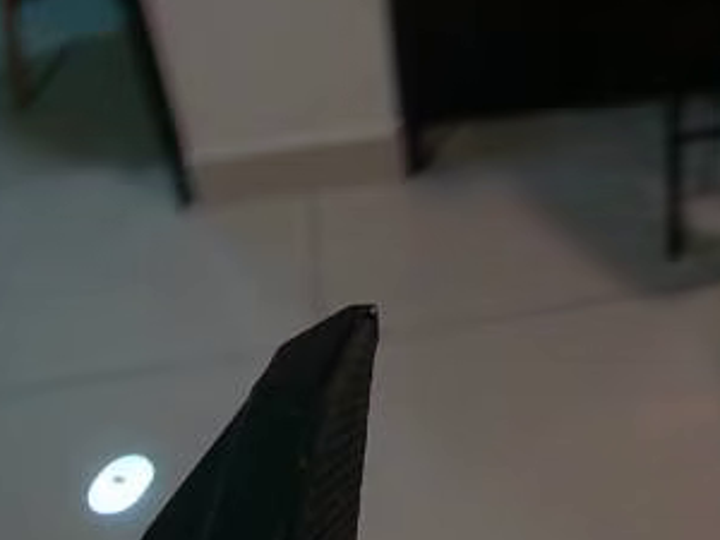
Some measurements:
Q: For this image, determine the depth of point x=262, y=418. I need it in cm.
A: ~8.4 cm
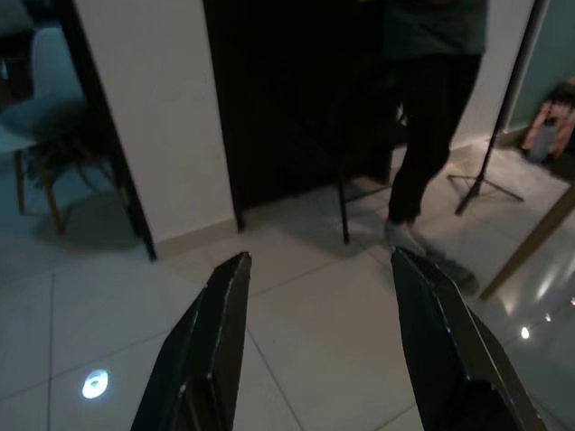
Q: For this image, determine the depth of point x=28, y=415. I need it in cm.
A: ~89.3 cm
